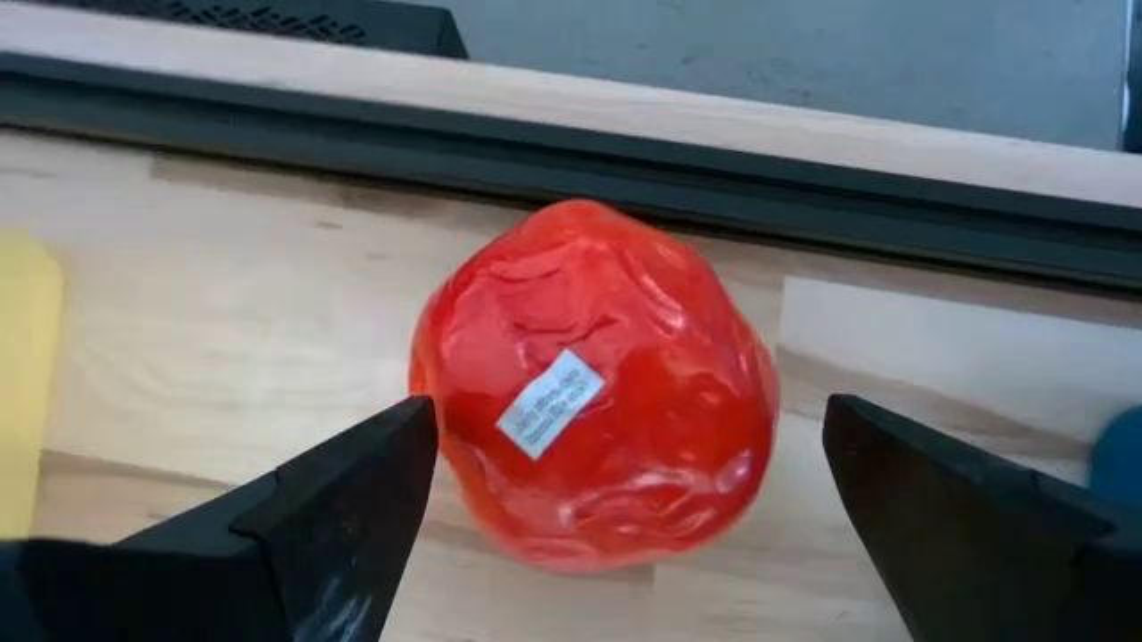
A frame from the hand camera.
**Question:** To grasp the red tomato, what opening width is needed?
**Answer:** The span of the red tomato from edge to edge is 6.3 cm.

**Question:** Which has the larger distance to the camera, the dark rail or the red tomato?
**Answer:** In terms of distance to the camera, between the dark rail and the red tomato the larger belongs to the dark rail.

